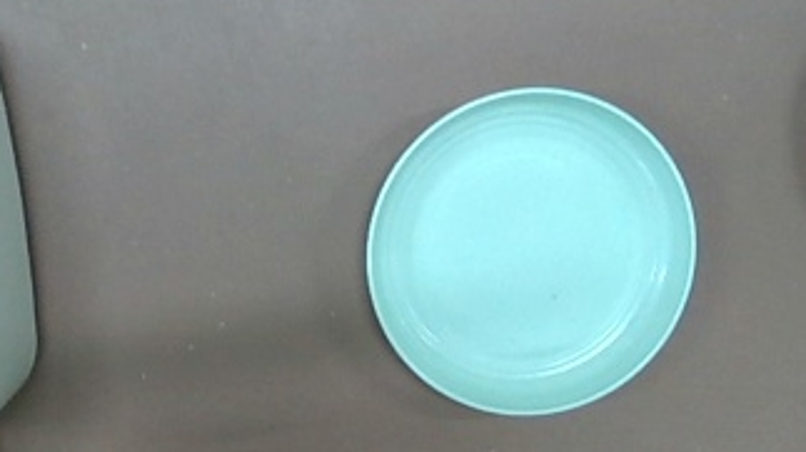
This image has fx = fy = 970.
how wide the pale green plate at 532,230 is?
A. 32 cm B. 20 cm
B
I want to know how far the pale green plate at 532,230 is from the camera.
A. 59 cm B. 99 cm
A
